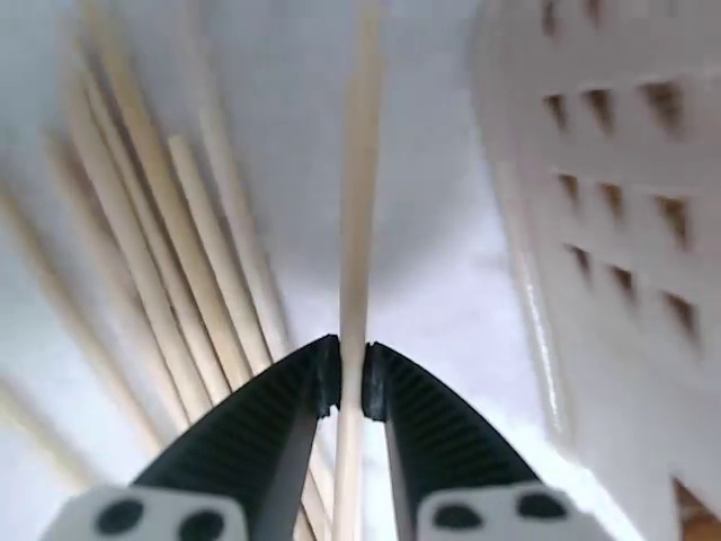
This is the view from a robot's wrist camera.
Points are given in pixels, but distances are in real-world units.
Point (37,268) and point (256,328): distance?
~5.7cm
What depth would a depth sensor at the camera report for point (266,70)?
~12.1cm
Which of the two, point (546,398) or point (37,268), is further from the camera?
point (546,398)
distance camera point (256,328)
~14.1cm
